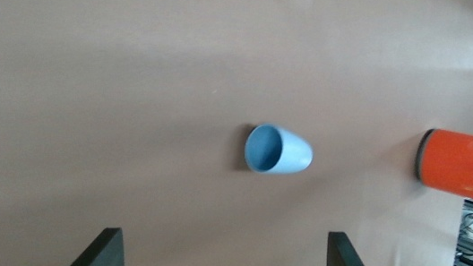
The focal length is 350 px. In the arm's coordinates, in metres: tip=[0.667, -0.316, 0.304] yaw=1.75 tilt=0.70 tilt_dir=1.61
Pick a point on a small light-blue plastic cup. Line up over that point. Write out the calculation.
Small light-blue plastic cup: at (271, 153)
Where the gripper would land: (64, 138)
Offset right in the image ≈ 0.314 m
Offset up in the image ≈ -0.074 m
Image right, in the arm's axes = (cos(yaw), sin(yaw)) = (cos(1.75), sin(1.75)) = (-0.178, 0.984)
Image up, in the arm's axes = (-sin(yaw), cos(yaw)) = (-0.984, -0.178)
Move = offset right · image right + offset up · image up = 0.314 · (-0.178, 0.984) + (-0.074) · (-0.984, -0.178) = (0.017, 0.322) m
New position = tip + move = (0.667, -0.316) + (0.017, 0.322) = (0.684, 0.006) m
Distance to move = √(0.017² + 0.322²) = 0.322 m
Already lined up (within 0.02 m)? 0.322 ≥ 0.02, so no
